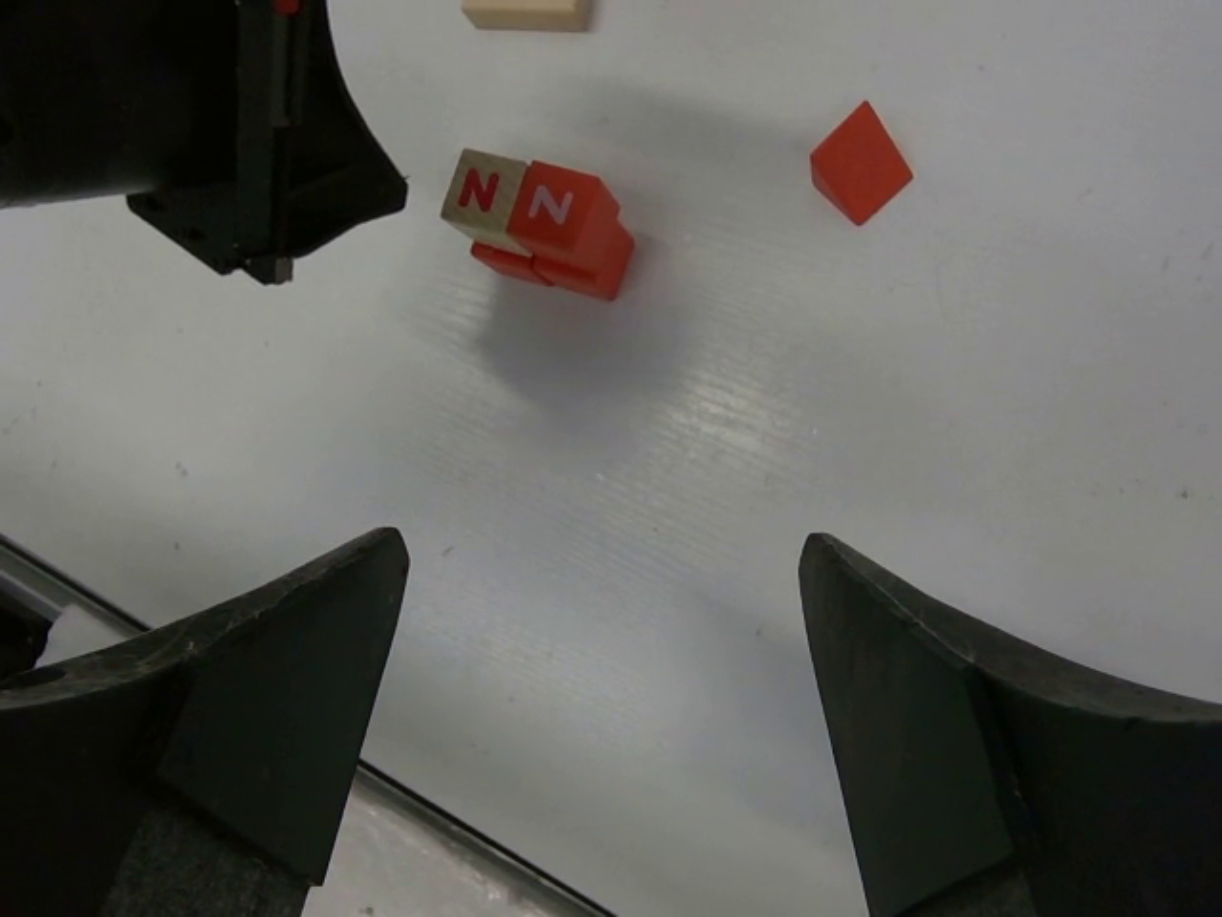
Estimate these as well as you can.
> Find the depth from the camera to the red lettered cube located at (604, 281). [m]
~0.314 m
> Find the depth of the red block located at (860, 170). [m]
~0.294 m
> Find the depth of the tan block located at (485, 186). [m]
~0.286 m
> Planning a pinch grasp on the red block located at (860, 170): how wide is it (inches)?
~1.4 in
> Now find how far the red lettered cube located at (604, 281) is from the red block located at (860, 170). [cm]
~11.1 cm
